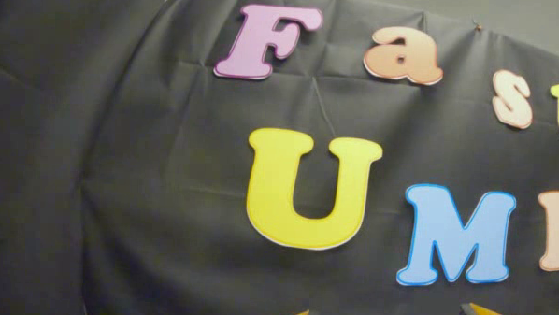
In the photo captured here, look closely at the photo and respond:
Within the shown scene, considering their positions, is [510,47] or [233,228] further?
[510,47]

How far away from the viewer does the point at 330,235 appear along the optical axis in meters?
0.703

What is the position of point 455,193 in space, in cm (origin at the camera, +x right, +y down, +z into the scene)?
(48.1, 11.0, 71.3)

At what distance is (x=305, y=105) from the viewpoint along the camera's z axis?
84.5cm

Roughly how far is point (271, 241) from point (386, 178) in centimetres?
35.4

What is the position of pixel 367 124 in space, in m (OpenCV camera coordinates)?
(0.243, -0.106, 0.805)

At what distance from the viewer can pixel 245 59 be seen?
2.970 feet

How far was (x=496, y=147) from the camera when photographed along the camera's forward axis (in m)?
0.736

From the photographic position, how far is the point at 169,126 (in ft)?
2.716

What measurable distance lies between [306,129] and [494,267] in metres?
0.707

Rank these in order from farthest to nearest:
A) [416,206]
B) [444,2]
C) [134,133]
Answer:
1. [444,2]
2. [134,133]
3. [416,206]

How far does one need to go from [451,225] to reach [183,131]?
0.804 metres

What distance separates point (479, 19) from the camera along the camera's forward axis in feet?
5.984

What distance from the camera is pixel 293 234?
713 mm

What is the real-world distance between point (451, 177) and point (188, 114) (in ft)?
2.562

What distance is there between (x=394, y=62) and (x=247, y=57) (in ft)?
1.531

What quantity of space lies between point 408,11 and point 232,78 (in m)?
0.704

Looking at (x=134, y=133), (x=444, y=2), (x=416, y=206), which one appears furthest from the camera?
(x=444, y=2)

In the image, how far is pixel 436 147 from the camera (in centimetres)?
76.1

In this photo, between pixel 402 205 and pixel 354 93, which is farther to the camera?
pixel 354 93

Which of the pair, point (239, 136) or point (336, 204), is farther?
point (239, 136)

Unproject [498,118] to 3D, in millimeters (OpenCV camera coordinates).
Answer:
(688, -162, 764)

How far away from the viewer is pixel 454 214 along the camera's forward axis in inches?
27.30
